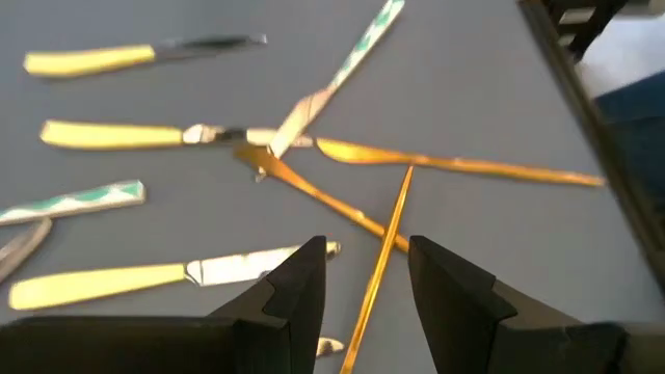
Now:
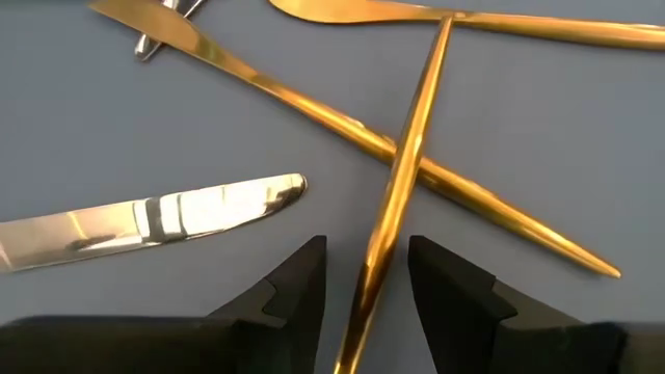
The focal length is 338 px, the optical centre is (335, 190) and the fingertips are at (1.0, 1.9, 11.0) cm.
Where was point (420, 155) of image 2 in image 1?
[396, 233]
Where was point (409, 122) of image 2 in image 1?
[392, 219]
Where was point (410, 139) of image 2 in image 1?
[391, 225]
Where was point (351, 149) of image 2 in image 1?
[362, 231]
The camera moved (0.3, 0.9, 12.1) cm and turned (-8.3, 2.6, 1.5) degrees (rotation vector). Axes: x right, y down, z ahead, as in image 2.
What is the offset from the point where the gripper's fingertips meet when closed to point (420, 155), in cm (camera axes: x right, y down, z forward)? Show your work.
Same point in image 1: (396, 233)
Lens distortion: small
With the camera's turn undone = (396, 233) rotated by (8.3, -2.6, -1.5) degrees = (380, 182)
Shift in x = 380 − 420 = -40 px
Pixels from centre = 380 − 335 = 45 px
Depth = (focal length × move right − pixels from centre × move ahead) ÷ shift = (338 × 0.3 − 45 × 12.1) ÷ (-40) = (101.4 − 544.5) ÷ (-40) = -443.1 ÷ (-40) = 11.1 cm
Right of the camera = (x − centre x) × depth ÷ focal length = (420 − 335) × 11.1 ÷ 338 = 2.8 cm
Down from the camera = (y − centre y) × depth ÷ focal length = (155 − 190) × 11.1 ÷ 338 = -1.1 cm
From the fingertips = (right, down, depth) − fingertips = (2.8, -1.1, 11.1) − (1.0, 1.9, 11.0) = (1.8, -3.0, 0.1) cm
Between the fingers? no
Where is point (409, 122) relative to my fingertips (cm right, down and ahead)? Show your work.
Same point in image 1: (392, 219)
Lens distortion: small
With the camera's turn undone = (392, 219) rotated by (8.3, -2.6, -1.5) degrees = (376, 169)
Shift in y = 169 − 122 = 47 px
Pixels from centre = 169 − 190 = -21 px
Depth = (focal length × move down − pixels from centre × move ahead) ÷ shift = (338 × 0.9 − (-21) × 12.1) ÷ 47 = (304.2 − (-254.1)) ÷ 47 = 558.3 ÷ 47 = 11.9 cm
Right of the camera = (x − centre x) × depth ÷ focal length = (409 − 335) × 11.9 ÷ 338 = 2.6 cm
Down from the camera = (y − centre y) × depth ÷ focal length = (122 − 190) × 11.9 ÷ 338 = -2.4 cm
From the fingertips = (right, down, depth) − fingertips = (2.6, -2.4, 11.9) − (1.0, 1.9, 11.0) = (1.6, -4.3, 0.9) cm
Between the fingers? no
